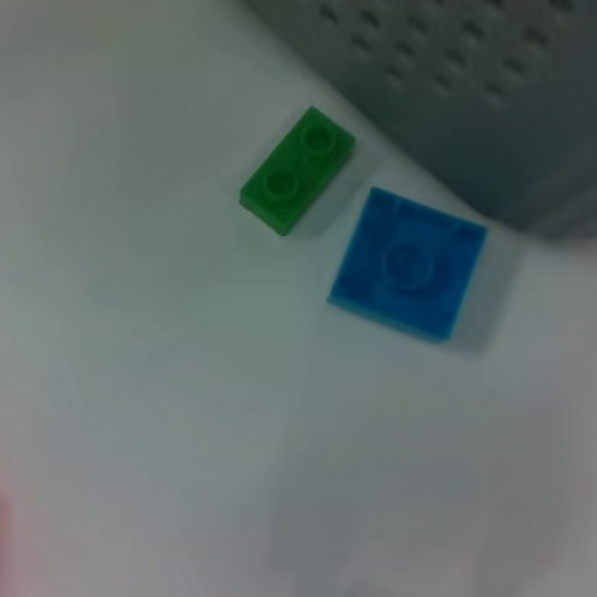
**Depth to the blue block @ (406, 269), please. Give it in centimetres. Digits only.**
20.2

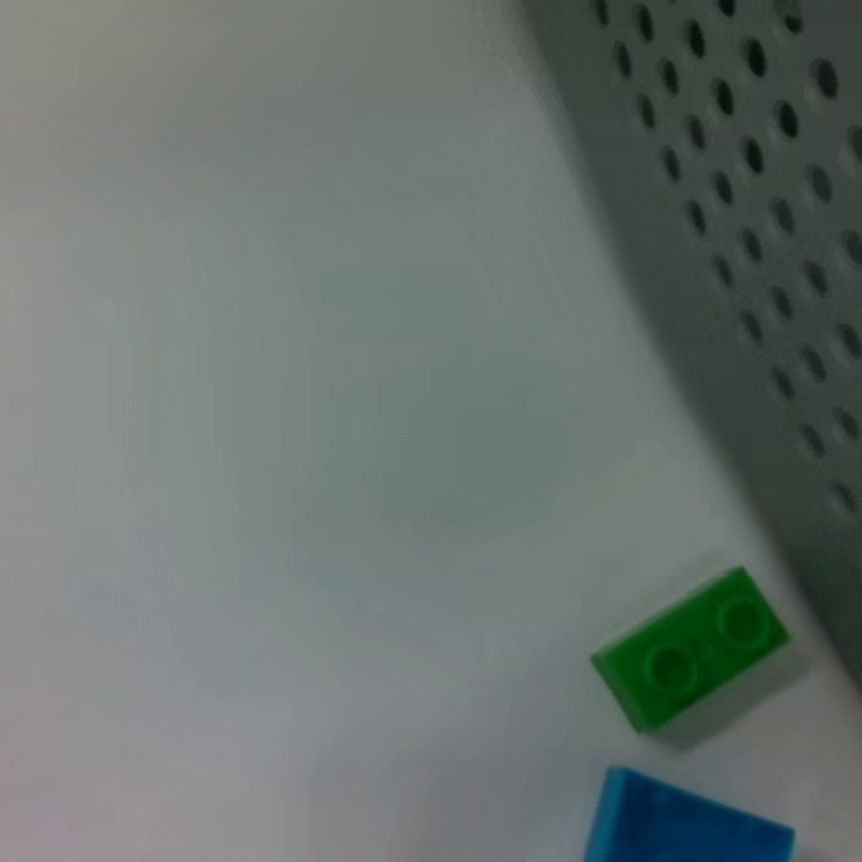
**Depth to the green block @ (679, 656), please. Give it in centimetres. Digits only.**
19.7

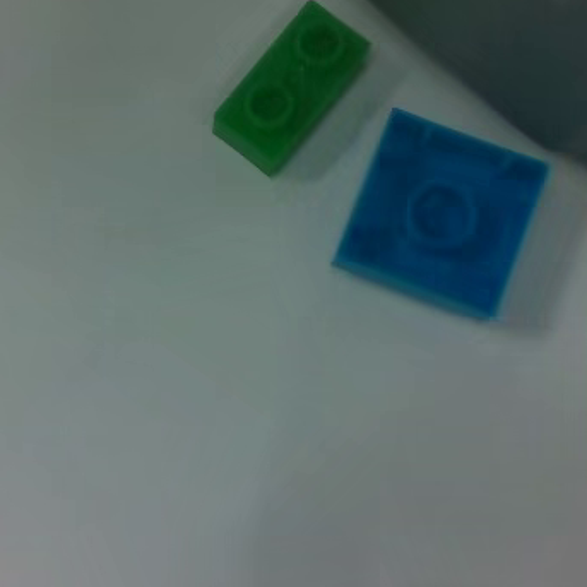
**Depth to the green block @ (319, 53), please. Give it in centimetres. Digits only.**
21.1

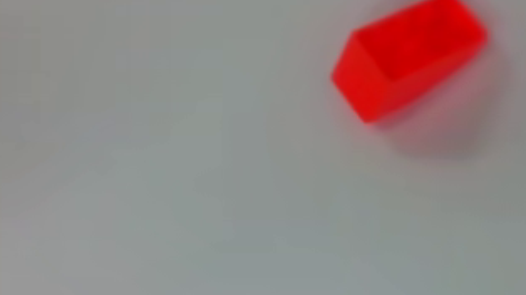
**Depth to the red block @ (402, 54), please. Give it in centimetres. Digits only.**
23.6

